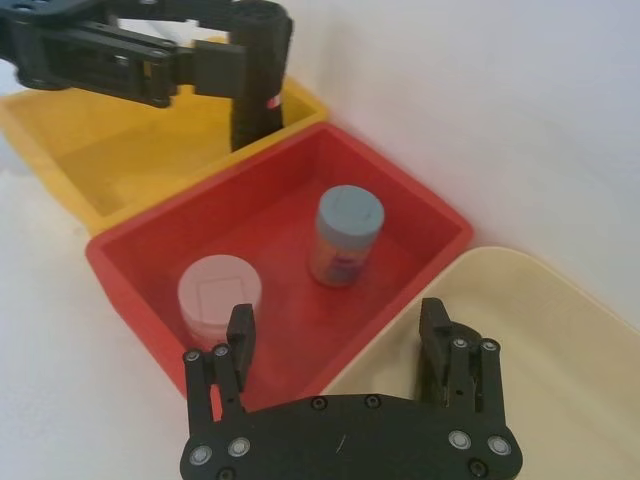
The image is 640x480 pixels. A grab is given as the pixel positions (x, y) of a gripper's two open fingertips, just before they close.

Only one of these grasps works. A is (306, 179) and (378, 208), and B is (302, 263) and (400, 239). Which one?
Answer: B

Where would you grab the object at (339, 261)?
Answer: [[302, 220], [387, 246]]

